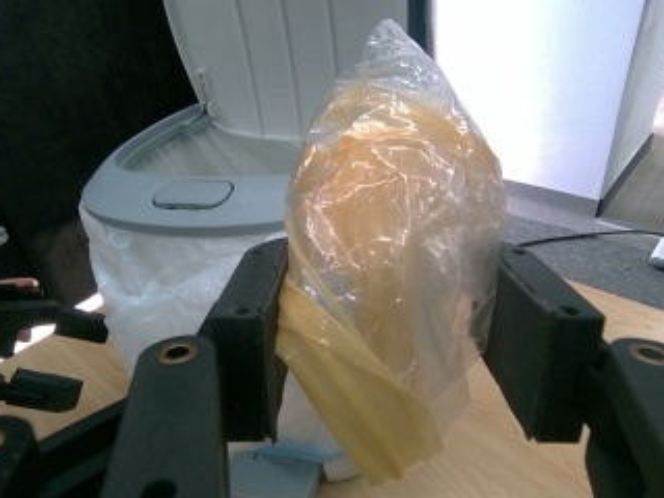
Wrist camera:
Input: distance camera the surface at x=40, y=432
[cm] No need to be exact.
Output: 42
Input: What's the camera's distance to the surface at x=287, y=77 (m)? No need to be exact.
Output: 0.32
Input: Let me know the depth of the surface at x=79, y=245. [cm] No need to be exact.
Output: 127
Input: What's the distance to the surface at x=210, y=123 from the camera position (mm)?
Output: 353
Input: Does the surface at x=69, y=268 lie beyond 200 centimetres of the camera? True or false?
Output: False.
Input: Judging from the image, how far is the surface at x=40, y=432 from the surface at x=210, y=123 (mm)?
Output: 327
